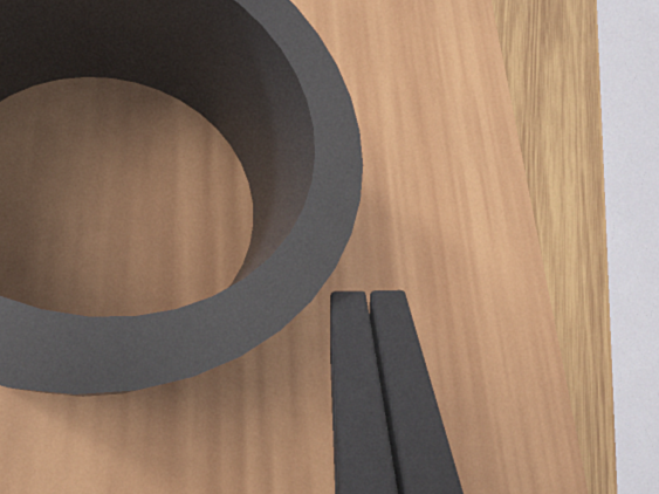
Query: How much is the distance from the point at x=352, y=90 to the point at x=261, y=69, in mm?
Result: Roughly 66 mm.
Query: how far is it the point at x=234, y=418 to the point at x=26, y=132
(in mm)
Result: Roughly 92 mm.
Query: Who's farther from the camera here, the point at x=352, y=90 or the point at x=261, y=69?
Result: The point at x=352, y=90.
